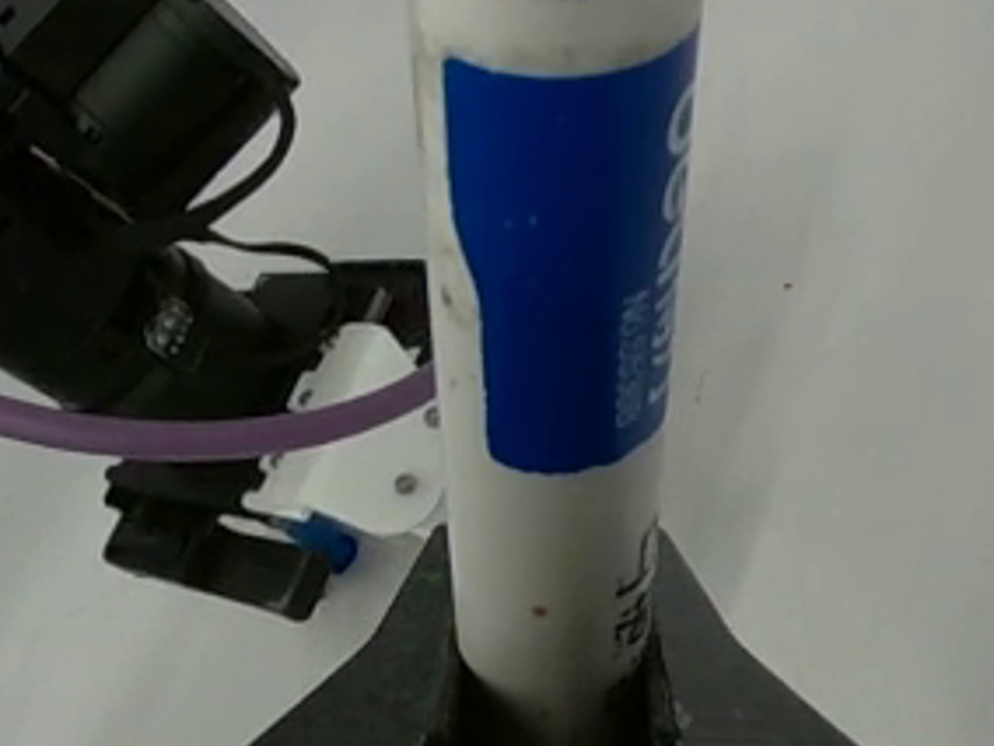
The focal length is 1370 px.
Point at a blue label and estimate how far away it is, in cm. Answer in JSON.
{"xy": [568, 166], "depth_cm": 6.8}
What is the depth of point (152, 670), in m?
0.544
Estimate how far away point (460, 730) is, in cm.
10.0
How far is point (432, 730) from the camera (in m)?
0.092
